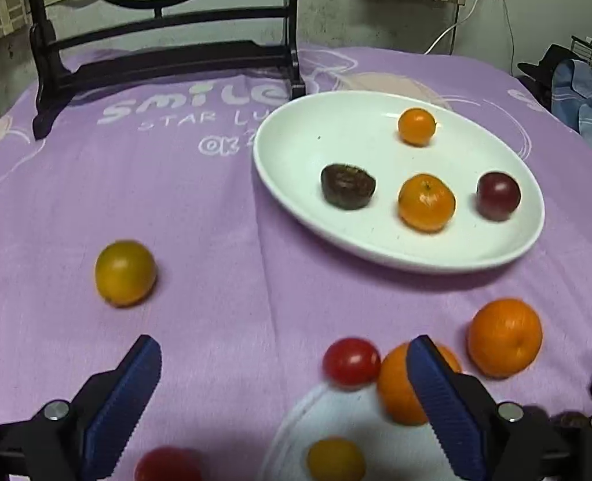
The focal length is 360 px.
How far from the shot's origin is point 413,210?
0.24m

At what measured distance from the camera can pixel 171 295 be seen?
0.691ft

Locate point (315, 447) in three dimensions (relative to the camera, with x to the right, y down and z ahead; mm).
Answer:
(9, 93, 140)

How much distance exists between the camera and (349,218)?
0.852ft

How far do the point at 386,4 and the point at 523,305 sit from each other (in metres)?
1.07

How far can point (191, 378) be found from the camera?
175 mm

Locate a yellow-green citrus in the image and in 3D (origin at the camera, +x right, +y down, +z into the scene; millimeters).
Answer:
(125, 273), at (-98, 19, 189)

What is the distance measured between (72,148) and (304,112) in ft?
0.83

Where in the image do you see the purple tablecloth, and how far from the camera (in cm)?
(21, 234), 23.2 cm

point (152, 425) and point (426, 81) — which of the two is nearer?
point (152, 425)

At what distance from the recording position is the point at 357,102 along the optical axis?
363mm

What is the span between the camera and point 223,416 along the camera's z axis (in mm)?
162

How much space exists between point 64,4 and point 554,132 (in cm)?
122.4

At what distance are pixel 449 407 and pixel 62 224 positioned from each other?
0.29m

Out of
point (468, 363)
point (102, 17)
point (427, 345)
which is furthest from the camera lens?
point (102, 17)

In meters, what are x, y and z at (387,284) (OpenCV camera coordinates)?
(0.059, 0.029, 0.225)

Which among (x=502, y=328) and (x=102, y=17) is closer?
(x=502, y=328)

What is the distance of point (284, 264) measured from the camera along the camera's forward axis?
232 millimetres

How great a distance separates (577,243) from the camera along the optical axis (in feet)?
0.84

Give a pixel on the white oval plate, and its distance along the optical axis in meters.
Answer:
(299, 163), 0.305 meters

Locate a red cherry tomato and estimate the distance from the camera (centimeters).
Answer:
(167, 476), 11.8 centimeters
